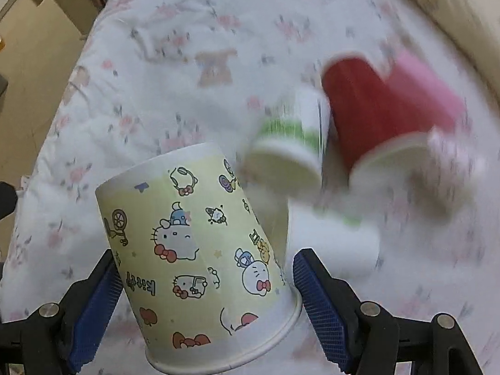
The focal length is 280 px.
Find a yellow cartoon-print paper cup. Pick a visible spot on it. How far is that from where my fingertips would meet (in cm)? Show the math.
Where the fingertips would meet: at (211, 257), depth ≈ 12.9 cm
Yellow cartoon-print paper cup: at (193, 260), depth ≈ 8.1 cm
Forward = object depth − fingertip depth = 8.1 − 12.9 = -4.8 cm
Right of the fingertips ≈ -0.6 cm
Down from the fingertips ≈ -1.3 cm
Distance = √(forward² + right² + down²) = √((-4.8)² + (-0.6)² + (-1.3)²) = 5.0 cm
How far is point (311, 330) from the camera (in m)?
0.217
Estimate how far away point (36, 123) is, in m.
1.024
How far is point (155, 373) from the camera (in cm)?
22.4
